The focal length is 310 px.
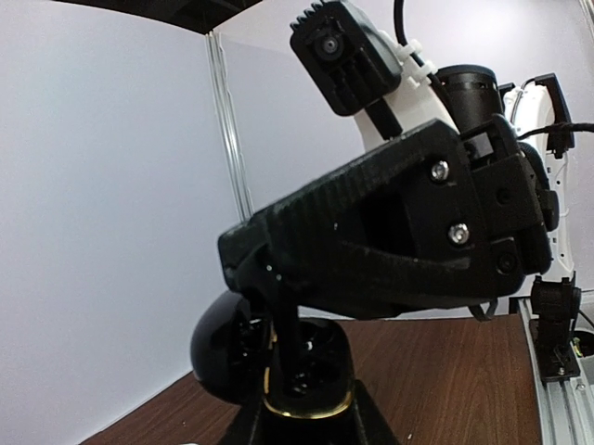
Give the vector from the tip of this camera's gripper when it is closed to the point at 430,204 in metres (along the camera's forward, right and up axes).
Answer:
(0.002, 0.039, 0.062)

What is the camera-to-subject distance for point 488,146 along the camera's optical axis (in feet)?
0.343

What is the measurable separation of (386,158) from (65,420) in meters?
0.692

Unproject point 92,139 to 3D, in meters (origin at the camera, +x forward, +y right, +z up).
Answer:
(0.549, -0.459, 0.201)

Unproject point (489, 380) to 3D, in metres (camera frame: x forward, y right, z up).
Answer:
(0.408, 0.299, -0.240)

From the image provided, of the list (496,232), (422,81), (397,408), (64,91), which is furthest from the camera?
(64,91)

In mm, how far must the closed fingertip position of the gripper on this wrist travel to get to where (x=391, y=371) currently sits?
501

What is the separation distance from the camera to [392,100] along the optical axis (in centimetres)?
13.1

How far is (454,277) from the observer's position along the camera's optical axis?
0.084m

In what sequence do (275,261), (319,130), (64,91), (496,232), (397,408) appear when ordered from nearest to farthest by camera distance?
(275,261) → (496,232) → (397,408) → (64,91) → (319,130)

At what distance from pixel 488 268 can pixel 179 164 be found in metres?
0.794

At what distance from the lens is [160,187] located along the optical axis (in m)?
0.700

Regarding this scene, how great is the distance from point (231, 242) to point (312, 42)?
0.103 m

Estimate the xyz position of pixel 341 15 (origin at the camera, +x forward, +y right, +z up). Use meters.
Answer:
(0.113, 0.016, 0.094)

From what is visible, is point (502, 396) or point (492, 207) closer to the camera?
point (492, 207)

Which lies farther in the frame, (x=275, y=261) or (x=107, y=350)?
(x=107, y=350)

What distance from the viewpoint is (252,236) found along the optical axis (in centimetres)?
7.4

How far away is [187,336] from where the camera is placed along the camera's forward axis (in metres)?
0.708

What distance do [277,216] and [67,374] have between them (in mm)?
646

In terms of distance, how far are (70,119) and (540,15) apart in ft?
3.428

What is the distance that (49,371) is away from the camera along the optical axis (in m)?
0.408

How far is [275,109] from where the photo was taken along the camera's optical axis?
2.736 feet

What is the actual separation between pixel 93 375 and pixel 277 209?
66.0cm

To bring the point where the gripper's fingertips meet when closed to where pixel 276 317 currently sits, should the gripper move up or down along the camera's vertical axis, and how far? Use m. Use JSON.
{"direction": "up", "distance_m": 0.034}

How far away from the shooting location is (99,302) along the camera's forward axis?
532 millimetres

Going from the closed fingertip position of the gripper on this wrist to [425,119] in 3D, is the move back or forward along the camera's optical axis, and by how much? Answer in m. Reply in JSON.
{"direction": "forward", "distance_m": 0.038}

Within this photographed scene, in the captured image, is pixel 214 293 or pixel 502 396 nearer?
pixel 502 396
